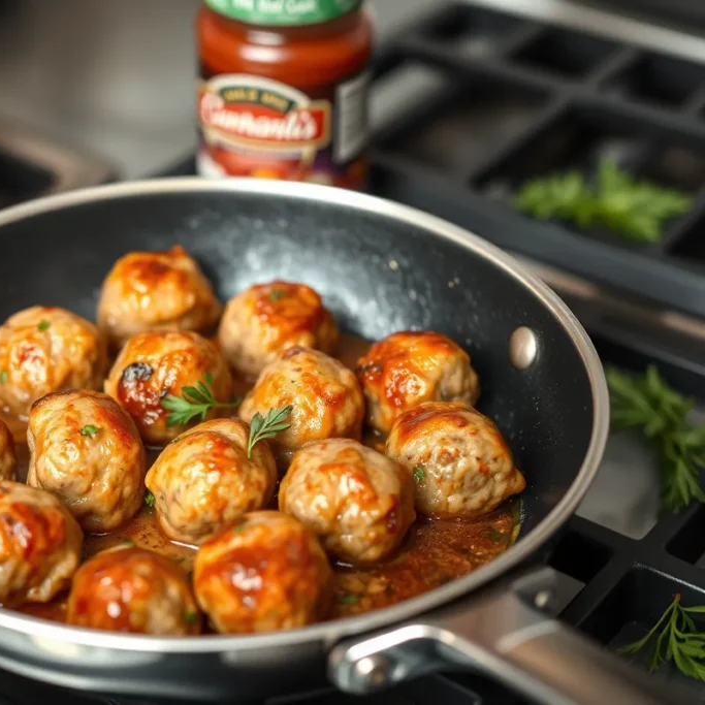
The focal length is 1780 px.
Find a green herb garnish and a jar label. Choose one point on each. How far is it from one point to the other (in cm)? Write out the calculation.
Green herb garnish: at (605, 201), depth ≈ 74.0 cm
Jar label: at (282, 129), depth ≈ 68.2 cm
Offset in the image plane ≈ 13.9 cm
Depth offset = 74.0 - 68.2 = 5.8 cm
Distance = √(offset in the image plane² + depth offset²) = √(13.9² + 5.8²) = 15.1 cm
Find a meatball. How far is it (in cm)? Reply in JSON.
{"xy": [87, 456], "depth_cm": 56.6}
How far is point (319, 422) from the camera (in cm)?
58.9
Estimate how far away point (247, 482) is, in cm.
55.8
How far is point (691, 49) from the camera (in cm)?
82.0
